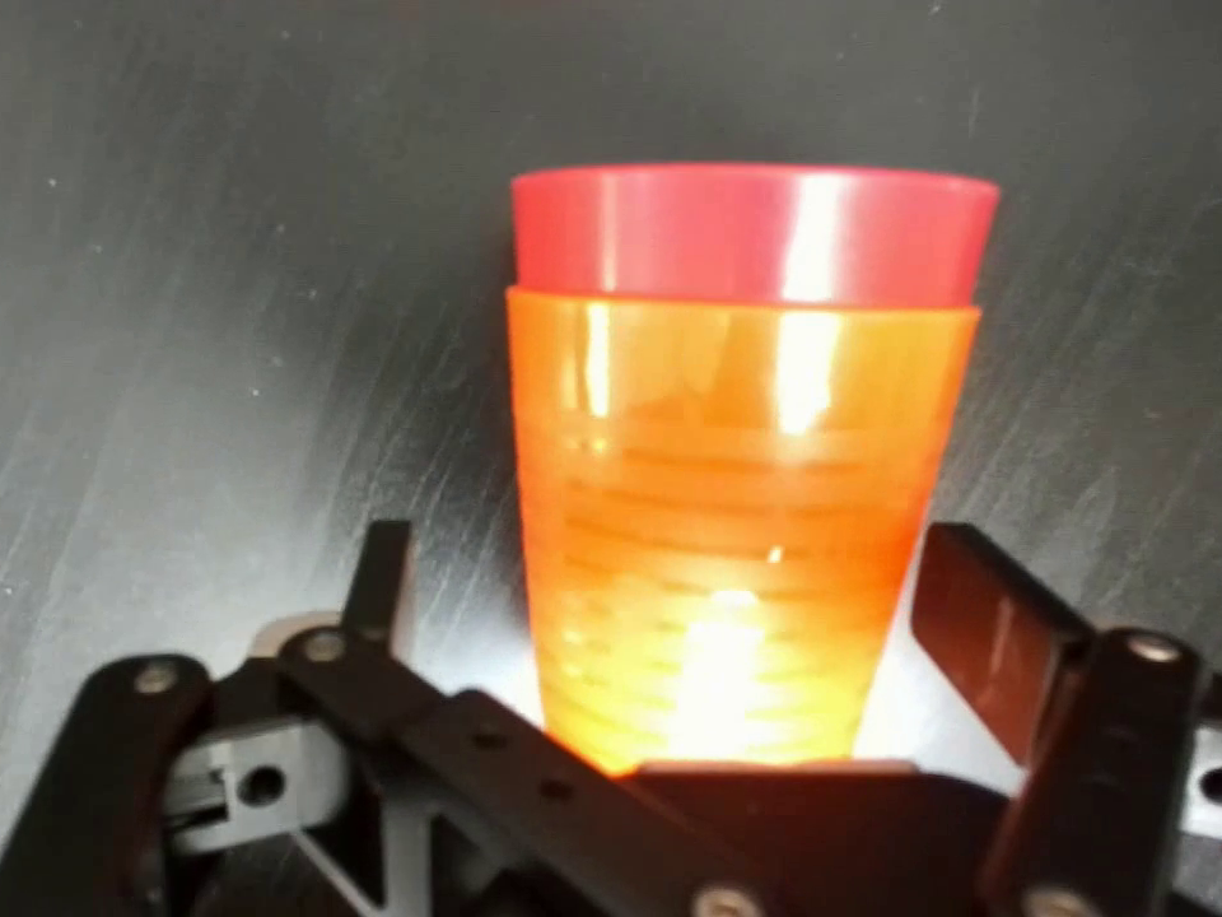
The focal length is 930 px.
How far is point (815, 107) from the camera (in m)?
0.194
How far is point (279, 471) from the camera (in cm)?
19.7
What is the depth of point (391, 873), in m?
0.099
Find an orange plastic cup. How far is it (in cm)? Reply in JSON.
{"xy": [731, 424], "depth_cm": 12.8}
